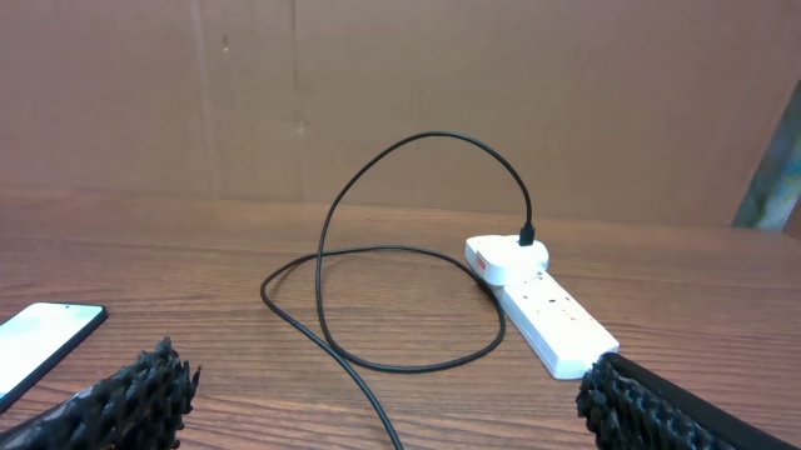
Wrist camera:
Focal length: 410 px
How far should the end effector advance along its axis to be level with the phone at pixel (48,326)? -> 8.2 inches
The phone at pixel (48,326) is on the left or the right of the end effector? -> left
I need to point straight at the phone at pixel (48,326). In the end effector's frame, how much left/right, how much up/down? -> 12.1 inches left and 6.2 inches down
